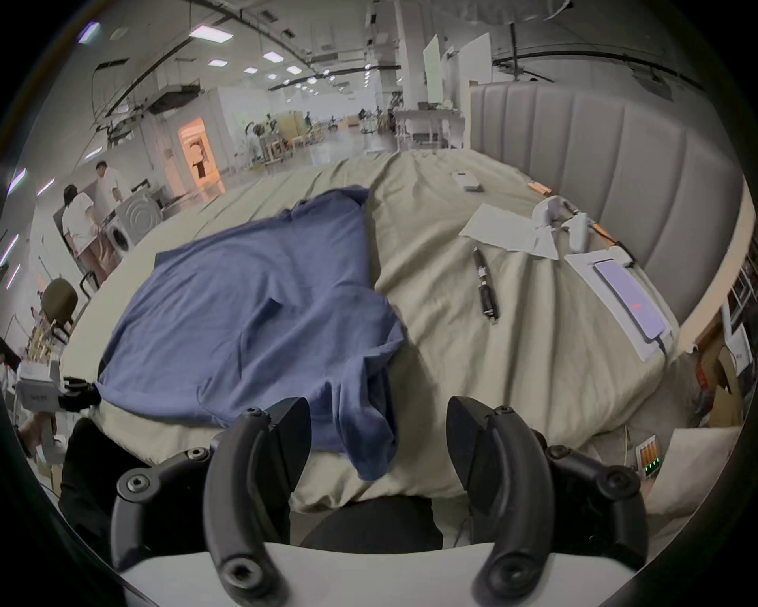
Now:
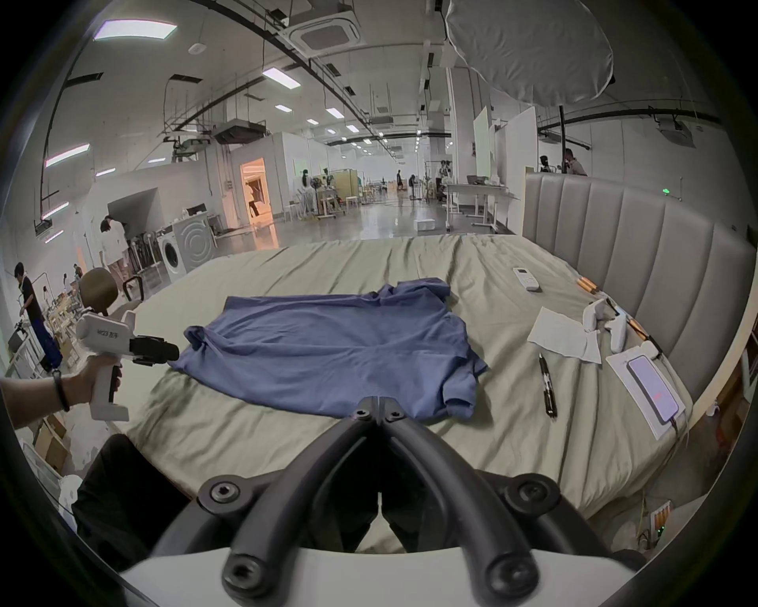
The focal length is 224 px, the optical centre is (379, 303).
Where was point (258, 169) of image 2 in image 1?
[197, 130]
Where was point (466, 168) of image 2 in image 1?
[418, 96]
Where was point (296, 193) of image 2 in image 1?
[239, 144]
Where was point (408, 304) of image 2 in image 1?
[318, 211]
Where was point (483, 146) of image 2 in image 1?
[434, 73]
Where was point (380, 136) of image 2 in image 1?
[326, 74]
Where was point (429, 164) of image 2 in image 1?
[380, 96]
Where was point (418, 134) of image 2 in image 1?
[367, 68]
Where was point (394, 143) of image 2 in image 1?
[341, 79]
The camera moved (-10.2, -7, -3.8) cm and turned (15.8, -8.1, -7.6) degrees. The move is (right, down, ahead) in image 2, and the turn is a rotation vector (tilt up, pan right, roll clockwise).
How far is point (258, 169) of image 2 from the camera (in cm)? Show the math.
In image 1: (197, 130)
Lens distortion: too large to triangulate
Estimated depth ≈ 587.1 cm
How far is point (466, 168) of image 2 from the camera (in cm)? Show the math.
In image 1: (418, 96)
Lens distortion: too large to triangulate
Estimated depth ≈ 472.0 cm
